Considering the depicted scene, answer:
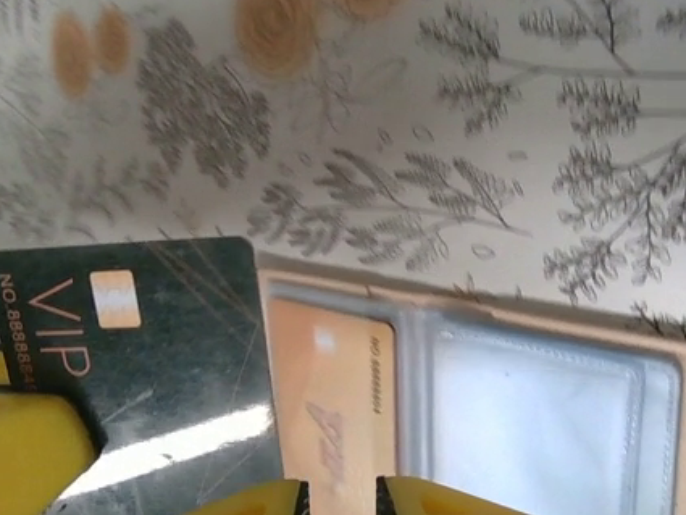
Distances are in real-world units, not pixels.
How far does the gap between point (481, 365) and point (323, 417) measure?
6.4 cm

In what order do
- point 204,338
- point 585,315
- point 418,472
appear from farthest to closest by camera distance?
point 418,472 > point 585,315 > point 204,338

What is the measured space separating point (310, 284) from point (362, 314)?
2.5 centimetres

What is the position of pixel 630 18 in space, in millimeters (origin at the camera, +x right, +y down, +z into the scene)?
(61, -51, 135)

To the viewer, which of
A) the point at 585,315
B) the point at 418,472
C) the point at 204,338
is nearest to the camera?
the point at 204,338

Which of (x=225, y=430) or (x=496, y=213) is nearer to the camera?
(x=225, y=430)

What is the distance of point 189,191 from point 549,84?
0.15 m

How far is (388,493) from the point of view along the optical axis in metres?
0.08

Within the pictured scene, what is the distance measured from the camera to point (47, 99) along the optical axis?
0.33 metres

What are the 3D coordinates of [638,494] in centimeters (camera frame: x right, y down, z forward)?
(7.0, 5.6, 14.8)

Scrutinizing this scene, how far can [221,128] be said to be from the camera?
0.771ft

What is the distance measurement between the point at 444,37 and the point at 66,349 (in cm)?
11.9

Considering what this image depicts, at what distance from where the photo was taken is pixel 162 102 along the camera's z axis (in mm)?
258

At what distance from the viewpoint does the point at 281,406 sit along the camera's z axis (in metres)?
0.23

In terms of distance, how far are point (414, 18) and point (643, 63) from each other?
2.44 inches

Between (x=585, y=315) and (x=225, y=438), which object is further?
(x=585, y=315)

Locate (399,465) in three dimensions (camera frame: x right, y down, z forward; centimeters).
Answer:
(1.7, 6.4, 19.3)

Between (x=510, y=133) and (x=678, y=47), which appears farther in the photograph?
(x=510, y=133)

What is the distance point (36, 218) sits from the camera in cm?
36.6

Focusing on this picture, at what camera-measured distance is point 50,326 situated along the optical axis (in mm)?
118

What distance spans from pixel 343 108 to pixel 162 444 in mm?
115

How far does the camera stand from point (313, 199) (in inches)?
8.25

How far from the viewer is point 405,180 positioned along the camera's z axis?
0.18m
